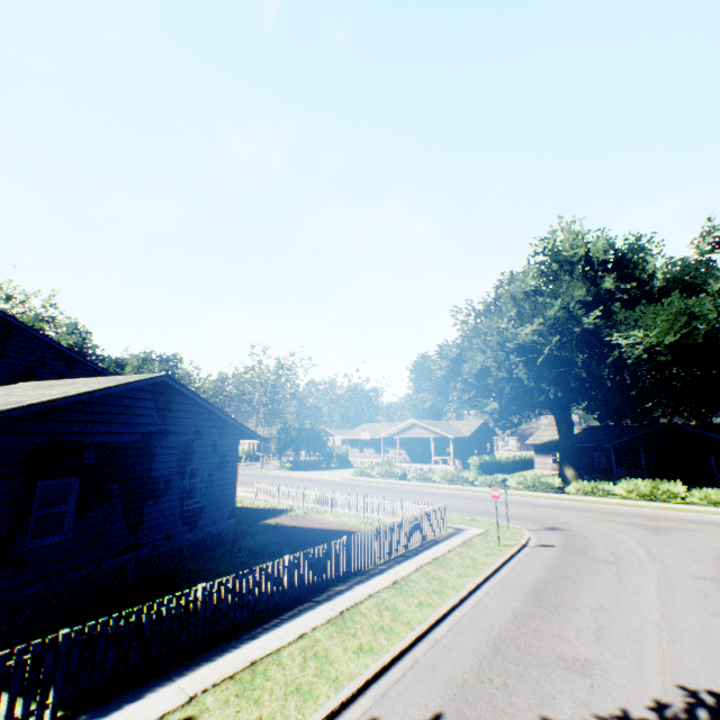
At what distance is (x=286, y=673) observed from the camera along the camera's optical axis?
22.8 ft

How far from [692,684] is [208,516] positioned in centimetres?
1457

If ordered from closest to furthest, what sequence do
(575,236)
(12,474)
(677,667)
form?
(677,667) < (12,474) < (575,236)

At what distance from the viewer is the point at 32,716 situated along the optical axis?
577 cm

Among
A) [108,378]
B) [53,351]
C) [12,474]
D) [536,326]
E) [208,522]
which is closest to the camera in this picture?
[12,474]

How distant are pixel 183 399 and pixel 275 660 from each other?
9.27m

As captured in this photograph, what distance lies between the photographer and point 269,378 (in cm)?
6750

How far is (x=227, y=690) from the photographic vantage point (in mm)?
6492

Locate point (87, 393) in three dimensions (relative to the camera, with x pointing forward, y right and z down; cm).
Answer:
(970, -735, 89)

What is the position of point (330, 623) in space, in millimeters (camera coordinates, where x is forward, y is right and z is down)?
(8781, -727, 6435)

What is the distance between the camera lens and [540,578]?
38.7 ft

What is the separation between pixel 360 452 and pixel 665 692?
51.7 meters

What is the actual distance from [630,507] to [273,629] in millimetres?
24254

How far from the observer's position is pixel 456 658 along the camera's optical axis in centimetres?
759

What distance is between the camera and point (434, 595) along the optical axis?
10.3 meters

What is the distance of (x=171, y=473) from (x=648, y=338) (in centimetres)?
3129

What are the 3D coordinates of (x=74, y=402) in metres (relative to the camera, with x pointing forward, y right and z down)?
(9.96, -7.89, 1.17)

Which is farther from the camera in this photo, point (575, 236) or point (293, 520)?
point (575, 236)

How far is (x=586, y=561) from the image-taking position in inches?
526

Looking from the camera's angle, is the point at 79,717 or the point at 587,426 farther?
the point at 587,426

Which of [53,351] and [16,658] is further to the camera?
[53,351]

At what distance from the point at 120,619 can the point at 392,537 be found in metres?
8.77

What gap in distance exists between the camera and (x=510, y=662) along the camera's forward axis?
7.46m
